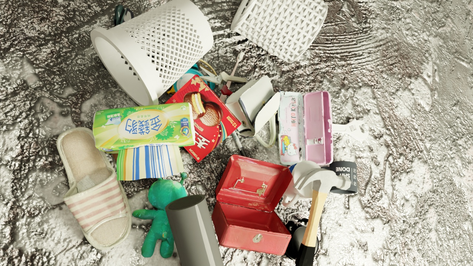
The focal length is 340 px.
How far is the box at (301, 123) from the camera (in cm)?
91.9
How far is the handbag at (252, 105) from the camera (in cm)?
85.8
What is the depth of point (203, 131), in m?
0.770
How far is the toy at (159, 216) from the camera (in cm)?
72.7
